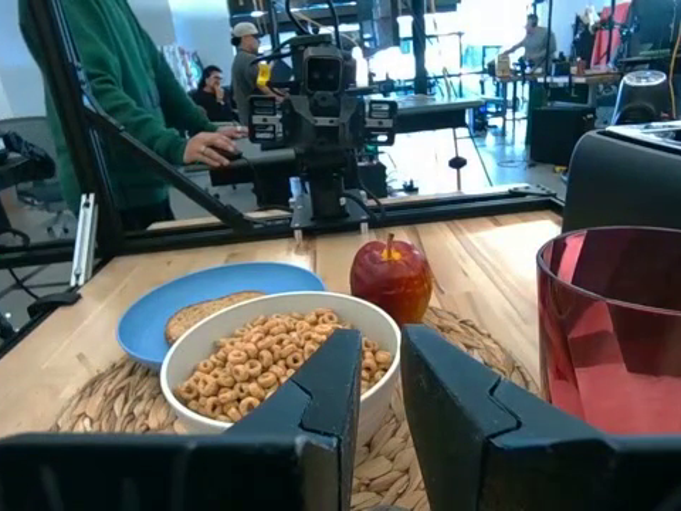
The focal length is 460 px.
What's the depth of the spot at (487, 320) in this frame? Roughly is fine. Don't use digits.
Forty-five centimetres.
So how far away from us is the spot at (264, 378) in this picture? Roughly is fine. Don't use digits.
Twenty-seven centimetres.
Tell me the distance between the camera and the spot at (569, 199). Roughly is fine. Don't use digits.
Forty centimetres.
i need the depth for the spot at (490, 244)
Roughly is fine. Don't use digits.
Sixty-four centimetres.
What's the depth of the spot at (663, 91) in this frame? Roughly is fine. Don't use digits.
One hundred forty-two centimetres.
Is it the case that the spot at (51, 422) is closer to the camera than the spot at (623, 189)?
No.
